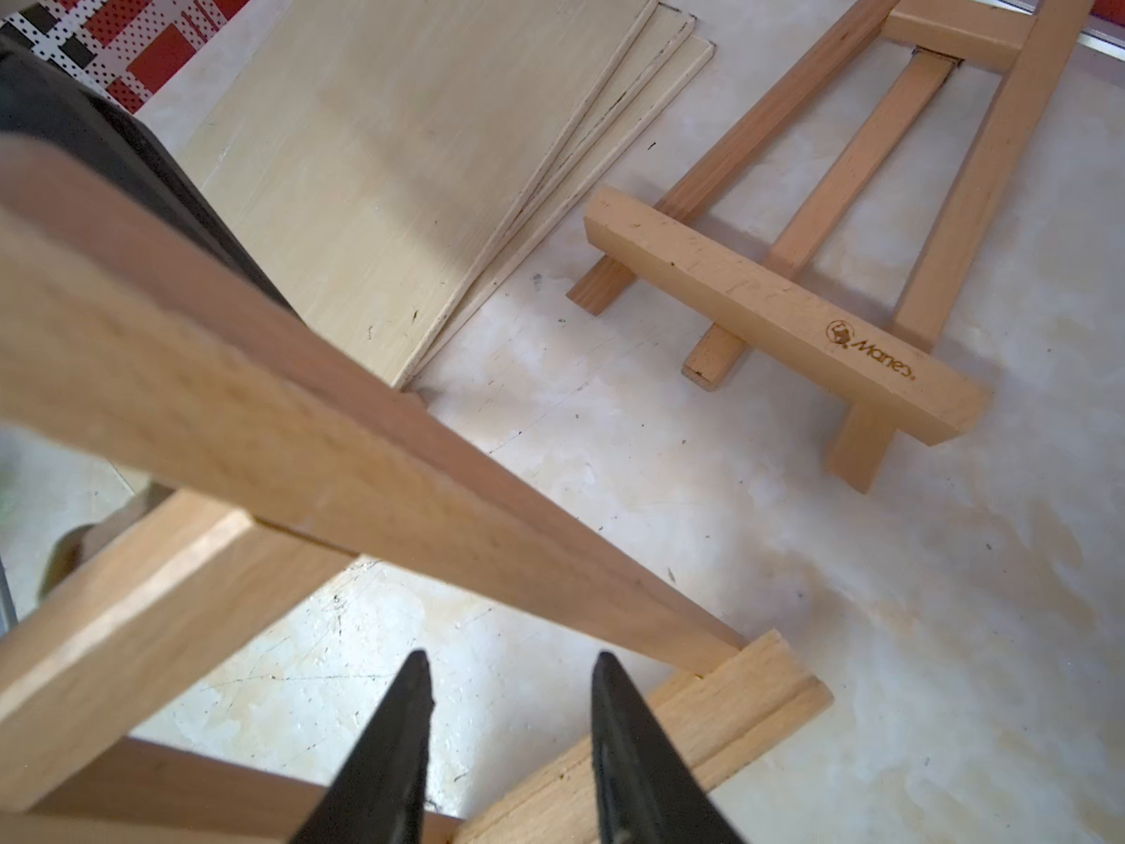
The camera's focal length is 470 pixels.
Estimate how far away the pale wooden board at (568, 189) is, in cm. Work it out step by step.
Physical size: about 24.9 cm
Opposite edges: (443, 327), (706, 40)
Size in the image = sqrt((706 - 443)^2 + (327 - 40)^2) = 389 px
Depth = focal length * physical size / size in the image = 470 * 24.9 / 389 = 30.1 cm
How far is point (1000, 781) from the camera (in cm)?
19.2
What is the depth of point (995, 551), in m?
0.211
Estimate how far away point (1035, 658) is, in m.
0.199
